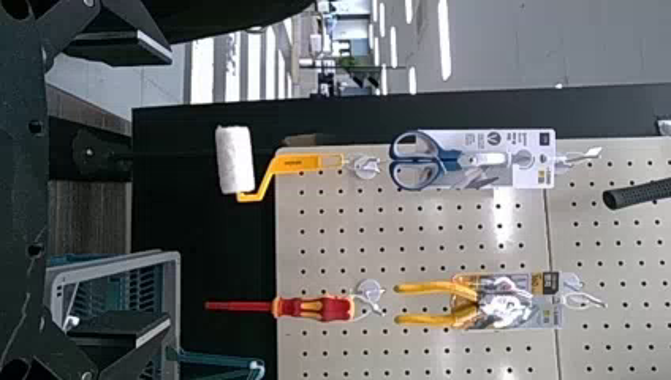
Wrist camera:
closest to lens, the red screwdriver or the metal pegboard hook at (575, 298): The red screwdriver.
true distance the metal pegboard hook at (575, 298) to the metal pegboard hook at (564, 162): 197 mm.
